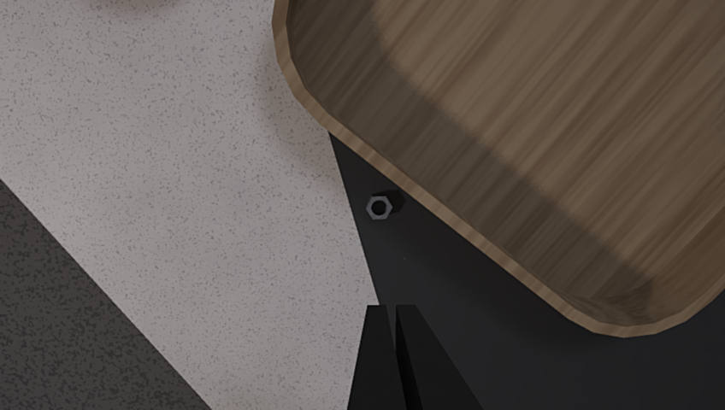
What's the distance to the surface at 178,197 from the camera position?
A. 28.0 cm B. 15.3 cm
A. 28.0 cm
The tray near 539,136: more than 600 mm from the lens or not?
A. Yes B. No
B. No
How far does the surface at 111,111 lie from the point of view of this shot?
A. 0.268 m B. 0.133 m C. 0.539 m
A. 0.268 m
